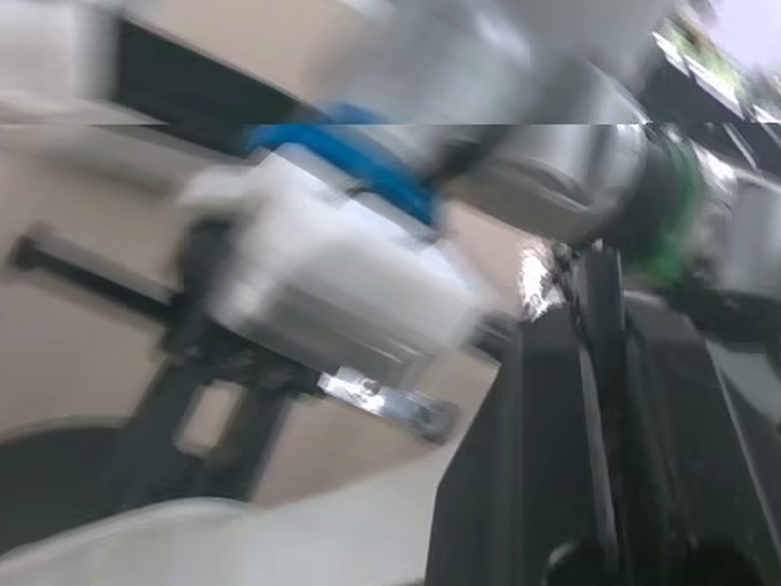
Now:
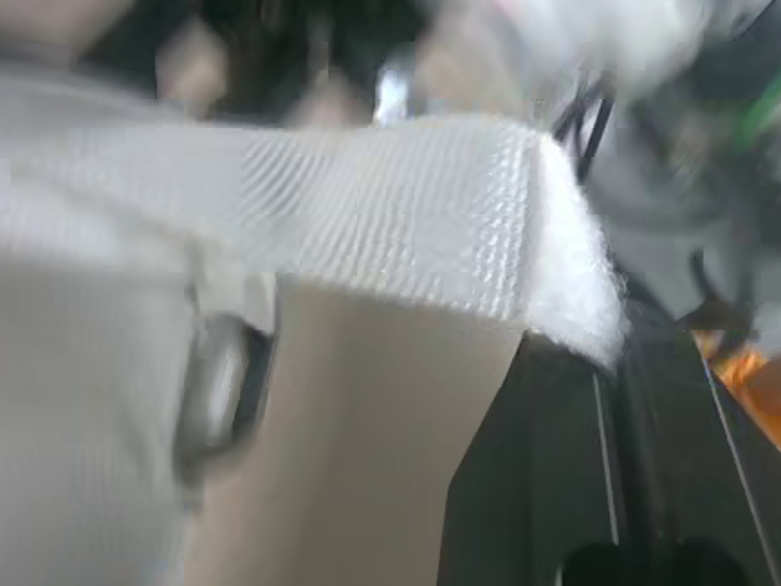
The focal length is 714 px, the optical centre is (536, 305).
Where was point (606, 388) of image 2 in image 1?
on the gripper
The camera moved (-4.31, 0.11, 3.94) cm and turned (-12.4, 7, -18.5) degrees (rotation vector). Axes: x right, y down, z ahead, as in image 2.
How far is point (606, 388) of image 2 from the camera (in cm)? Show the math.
In image 1: it moves with the camera, so can't triangulate
Estimated depth ≈ 7.0 cm
